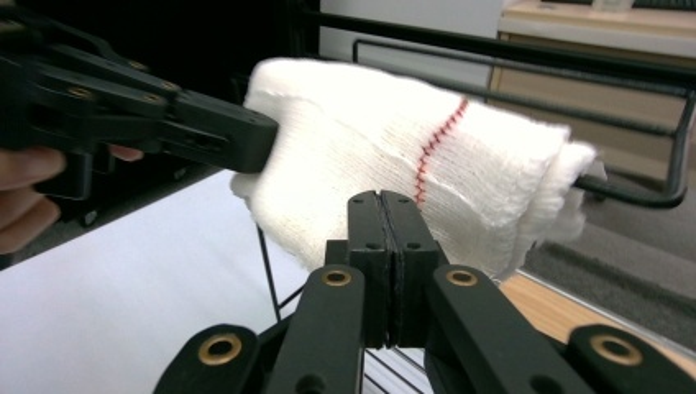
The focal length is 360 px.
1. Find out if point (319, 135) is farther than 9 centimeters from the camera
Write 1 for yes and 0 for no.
1
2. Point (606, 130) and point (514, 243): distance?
129.0 centimeters
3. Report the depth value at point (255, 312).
37.8 centimeters
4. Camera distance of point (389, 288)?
8.0 centimeters
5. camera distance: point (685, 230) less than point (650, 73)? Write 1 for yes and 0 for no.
0
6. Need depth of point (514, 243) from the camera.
11.5 centimeters
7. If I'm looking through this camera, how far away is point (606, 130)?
112.5 centimeters
